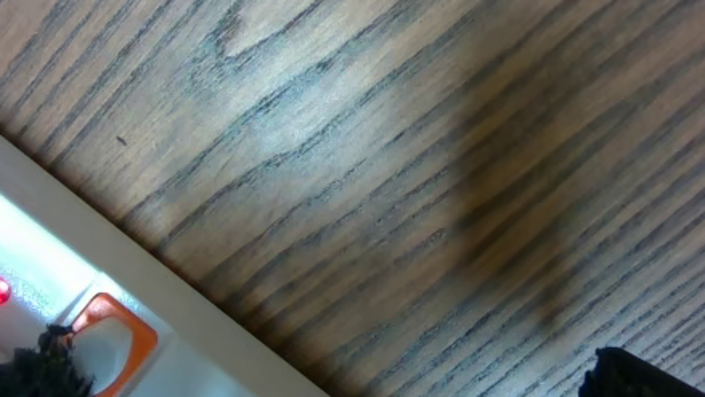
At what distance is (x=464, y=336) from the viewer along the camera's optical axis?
0.383 feet

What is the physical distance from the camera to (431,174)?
11.0 cm

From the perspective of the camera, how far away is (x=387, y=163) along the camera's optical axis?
0.110m

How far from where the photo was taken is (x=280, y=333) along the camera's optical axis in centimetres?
12.1

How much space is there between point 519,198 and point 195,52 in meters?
0.075

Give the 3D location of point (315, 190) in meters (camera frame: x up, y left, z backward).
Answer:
(0.002, 0.008, -0.113)

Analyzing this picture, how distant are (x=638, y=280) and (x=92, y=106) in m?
0.124

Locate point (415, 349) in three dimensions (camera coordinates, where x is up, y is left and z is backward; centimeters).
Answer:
(-3.4, -1.4, -11.9)

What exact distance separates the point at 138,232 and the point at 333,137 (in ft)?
0.166

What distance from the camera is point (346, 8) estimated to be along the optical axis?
10.5 centimetres

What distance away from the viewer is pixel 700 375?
0.371ft

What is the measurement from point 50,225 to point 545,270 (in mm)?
102

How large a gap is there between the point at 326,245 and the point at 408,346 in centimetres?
2.9

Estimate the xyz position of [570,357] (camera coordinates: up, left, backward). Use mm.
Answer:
(-35, -48, -115)

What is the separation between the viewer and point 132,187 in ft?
0.385

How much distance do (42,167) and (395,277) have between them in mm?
85

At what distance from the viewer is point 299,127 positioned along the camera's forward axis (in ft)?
0.364

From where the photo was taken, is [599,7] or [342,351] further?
[342,351]

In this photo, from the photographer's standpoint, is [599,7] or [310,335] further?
[310,335]

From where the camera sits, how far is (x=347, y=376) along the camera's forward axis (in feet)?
0.400
